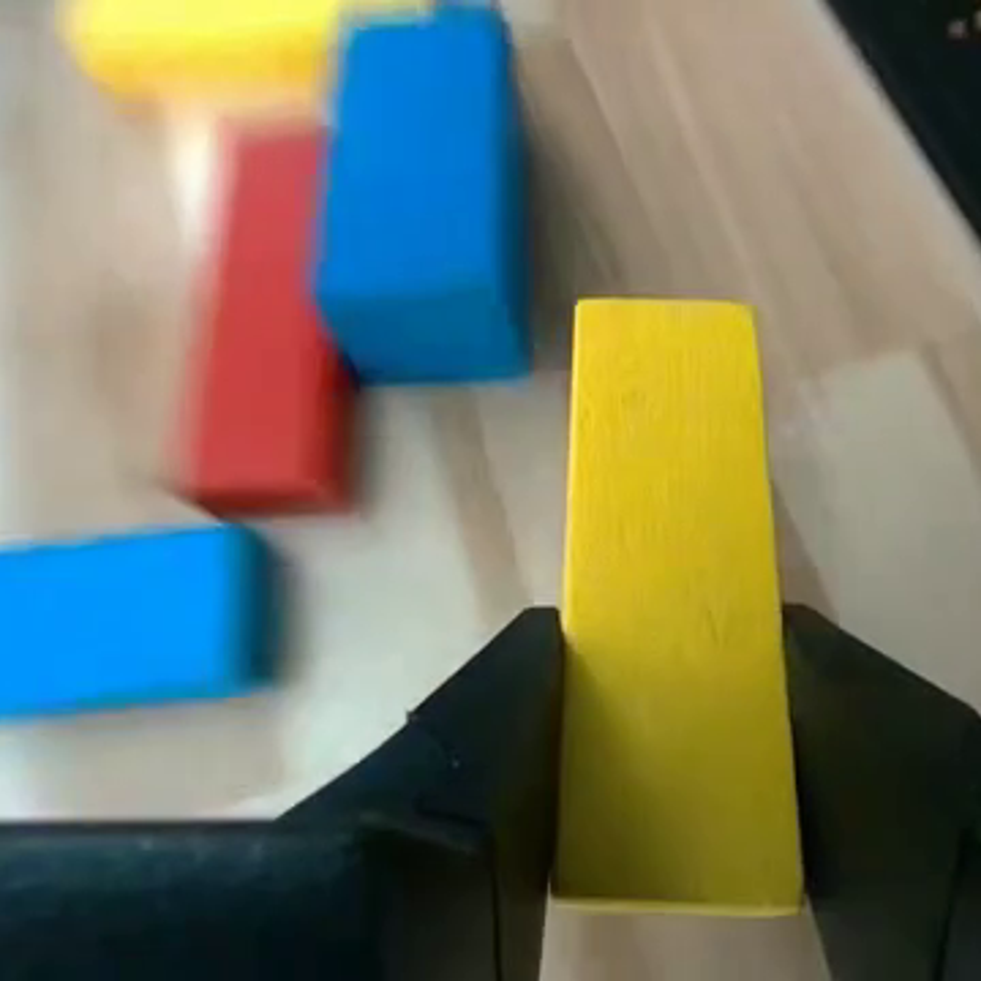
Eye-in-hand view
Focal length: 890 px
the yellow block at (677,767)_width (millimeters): 24
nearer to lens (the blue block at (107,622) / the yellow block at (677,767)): yellow block
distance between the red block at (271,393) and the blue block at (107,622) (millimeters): 41
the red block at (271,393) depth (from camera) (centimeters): 13.9
